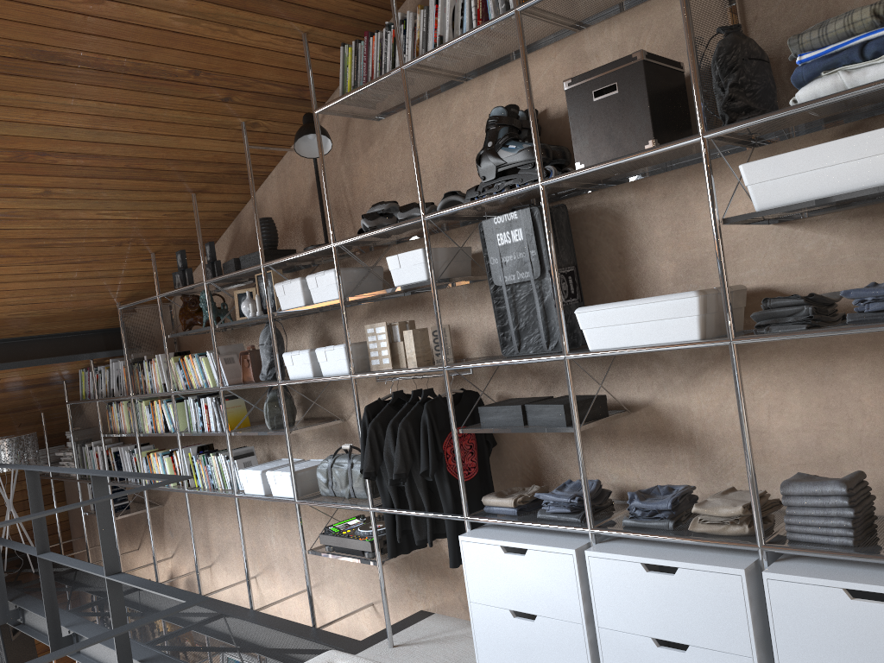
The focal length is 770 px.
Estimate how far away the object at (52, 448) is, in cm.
647.9
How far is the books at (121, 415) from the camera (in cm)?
524.6
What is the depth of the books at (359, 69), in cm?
331.1
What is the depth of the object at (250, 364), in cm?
412.4
